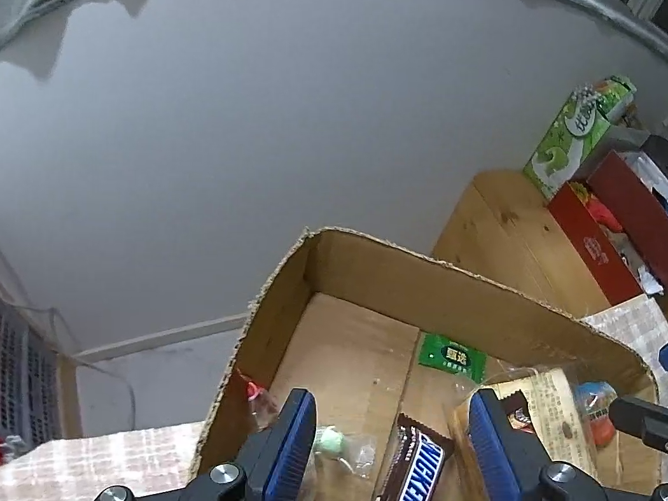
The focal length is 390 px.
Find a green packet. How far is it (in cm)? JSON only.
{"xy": [451, 359], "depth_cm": 26.0}
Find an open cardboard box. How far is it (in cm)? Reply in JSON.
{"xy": [451, 281], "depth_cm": 23.5}
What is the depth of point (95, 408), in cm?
72.2
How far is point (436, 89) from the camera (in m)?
0.554
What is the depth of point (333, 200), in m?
0.695
